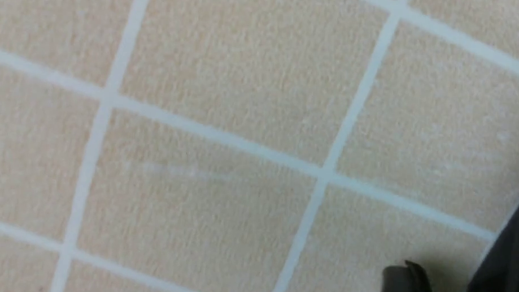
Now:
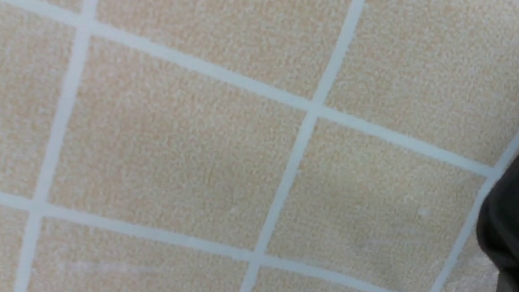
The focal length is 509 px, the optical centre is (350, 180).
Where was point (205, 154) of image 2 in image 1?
[283, 54]
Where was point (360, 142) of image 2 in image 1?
[442, 51]
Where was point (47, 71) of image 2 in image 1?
out of view
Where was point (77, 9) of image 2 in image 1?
out of view
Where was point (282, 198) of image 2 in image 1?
[357, 109]
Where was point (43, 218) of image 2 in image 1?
[113, 109]
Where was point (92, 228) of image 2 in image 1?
[161, 127]
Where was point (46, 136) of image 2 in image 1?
[124, 20]
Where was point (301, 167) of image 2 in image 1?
[379, 75]
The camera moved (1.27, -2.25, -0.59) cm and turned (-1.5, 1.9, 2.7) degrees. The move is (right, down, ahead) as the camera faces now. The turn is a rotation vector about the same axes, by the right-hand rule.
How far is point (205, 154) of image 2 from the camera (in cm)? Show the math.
Match in image 1: (283, 54)
Lens distortion: small
Without the rotation = (283, 54) rotated by (1.5, -1.9, -2.7) degrees = (259, 43)
Shift in y = 43 − 154 = -111 px
Pixels from centre = 43 − 180 = -137 px
Depth = (focal length × move down − pixels from centre × move ahead) ÷ shift = (509 × (-2.25) − (-137) × (-0.59)) ÷ (-111) = (-1145.25 − 80.83) ÷ (-111) = -1226.08 ÷ (-111) = 11.0 cm
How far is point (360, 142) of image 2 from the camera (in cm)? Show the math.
Match in image 1: (442, 51)
Lens distortion: small
Without the rotation = (442, 51) rotated by (1.5, -1.9, -2.7) degrees = (419, 34)
Shift in y = 34 − 142 = -108 px
Pixels from centre = 34 − 180 = -146 px
Depth = (focal length × move down − pixels from centre × move ahead) ÷ shift = (509 × (-2.25) − (-146) × (-0.59)) ÷ (-108) = (-1145.25 − 86.14) ÷ (-108) = -1231.39 ÷ (-108) = 11.4 cm
